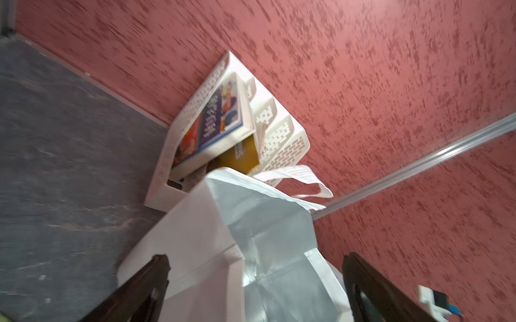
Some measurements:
<question>Please tell me the depth of the book seen at (224, 124) as seen from the camera. Roughly is fine.</question>
<answer>~14 in.</answer>
<question>Side offset from my fingertips to the white perforated basket seen at (167, 196)? Roughly is fine.</question>
<answer>Left 7 in.</answer>
<question>Is it a move to the right to line the TCP up with the book seen at (224, 124)?</question>
<answer>No.</answer>
